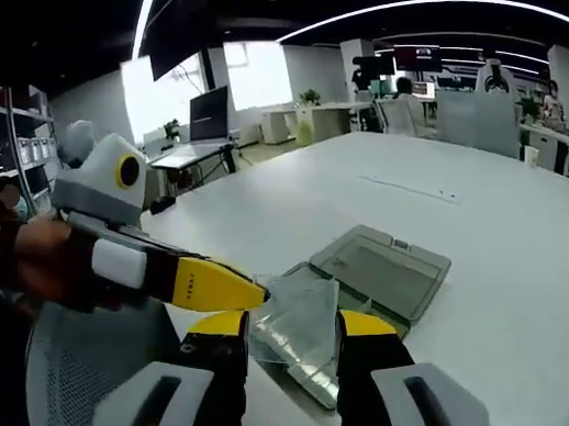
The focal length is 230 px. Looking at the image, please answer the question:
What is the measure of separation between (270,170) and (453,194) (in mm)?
612

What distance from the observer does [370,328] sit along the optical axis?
0.084 meters

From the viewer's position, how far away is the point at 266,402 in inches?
7.07

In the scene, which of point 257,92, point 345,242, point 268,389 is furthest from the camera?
point 257,92

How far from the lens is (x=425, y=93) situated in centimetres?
240.0

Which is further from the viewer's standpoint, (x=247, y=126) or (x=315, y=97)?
(x=247, y=126)

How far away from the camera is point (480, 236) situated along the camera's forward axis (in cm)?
32.0

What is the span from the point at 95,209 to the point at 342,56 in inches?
292.95

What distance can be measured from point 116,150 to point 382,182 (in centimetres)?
60.9

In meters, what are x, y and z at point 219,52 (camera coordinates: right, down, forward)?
(-1.458, -3.594, 4.149)

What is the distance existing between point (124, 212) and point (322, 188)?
535 mm

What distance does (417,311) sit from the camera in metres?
0.204

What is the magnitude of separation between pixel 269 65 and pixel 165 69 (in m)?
4.953

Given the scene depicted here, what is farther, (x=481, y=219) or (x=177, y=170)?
(x=177, y=170)

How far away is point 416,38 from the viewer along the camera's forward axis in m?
3.720

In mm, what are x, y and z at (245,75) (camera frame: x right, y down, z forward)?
(-894, -3170, 4636)

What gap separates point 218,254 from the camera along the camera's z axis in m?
0.434

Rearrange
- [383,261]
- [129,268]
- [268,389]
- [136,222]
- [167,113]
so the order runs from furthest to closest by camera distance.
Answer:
[167,113] > [383,261] > [268,389] > [136,222] > [129,268]

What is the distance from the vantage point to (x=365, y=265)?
11.79 inches

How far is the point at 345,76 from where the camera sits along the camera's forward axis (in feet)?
18.914

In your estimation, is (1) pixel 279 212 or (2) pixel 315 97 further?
(2) pixel 315 97

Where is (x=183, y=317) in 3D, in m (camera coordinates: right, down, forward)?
(-0.149, 0.157, 0.299)

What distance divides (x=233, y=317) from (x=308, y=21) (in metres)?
5.442
